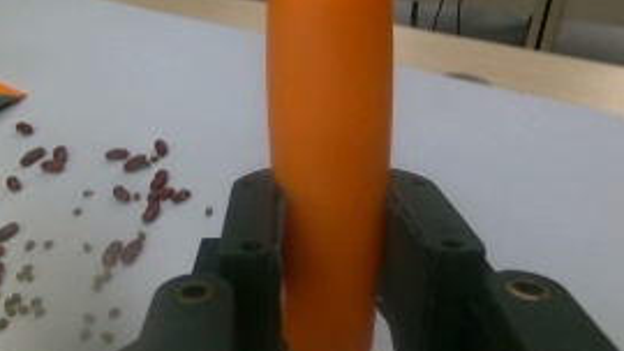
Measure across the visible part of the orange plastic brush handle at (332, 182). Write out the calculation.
Physical size ≈ 2.0 cm
Opposite edges: (275, 179), (386, 186)
Size in the image = √((386 − 275)² + (186 − 179)²) = 111 px
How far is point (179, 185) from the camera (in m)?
0.295
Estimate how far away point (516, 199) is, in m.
0.260
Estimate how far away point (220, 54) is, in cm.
41.5
